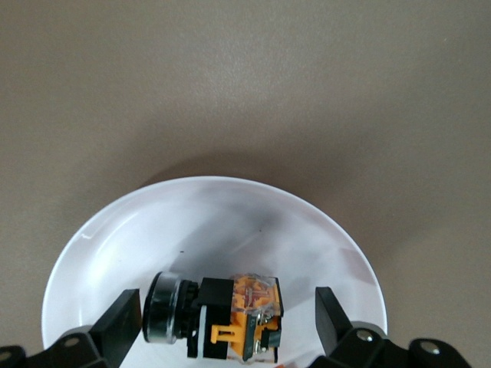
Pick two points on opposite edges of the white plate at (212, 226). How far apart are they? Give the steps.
Real span ~ 16.8 cm
Edges: (60, 256), (376, 280)
Span in pixels = sqrt((376 - 60)**2 + (280 - 256)**2) = 317 px
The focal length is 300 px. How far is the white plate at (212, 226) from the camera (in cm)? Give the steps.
Distance = focal length * real span / span in pixels = 300 * 16.8 / 317 = 15.9 cm
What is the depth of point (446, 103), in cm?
15.8
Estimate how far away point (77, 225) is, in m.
0.171
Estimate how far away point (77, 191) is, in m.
0.167
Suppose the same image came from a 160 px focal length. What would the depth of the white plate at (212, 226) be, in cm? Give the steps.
Distance = focal length * real span / span in pixels = 160 * 16.8 / 317 = 8.5 cm
